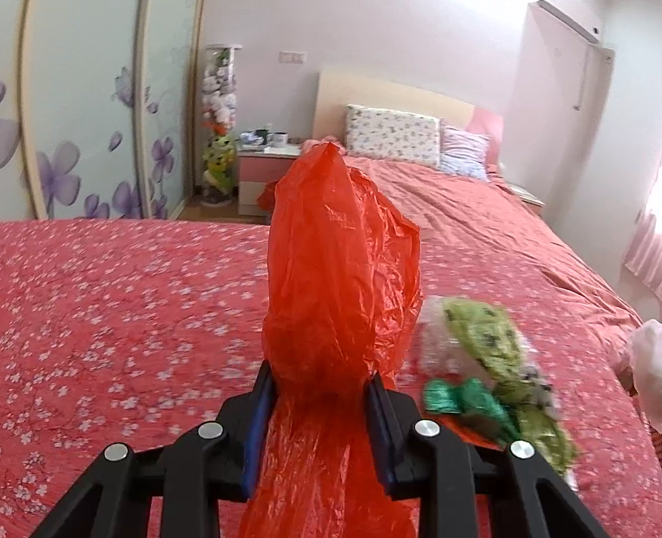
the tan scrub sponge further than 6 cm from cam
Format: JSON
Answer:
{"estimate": null}
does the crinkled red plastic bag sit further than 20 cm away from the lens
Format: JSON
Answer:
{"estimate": false}
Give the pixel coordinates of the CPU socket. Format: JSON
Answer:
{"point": null}
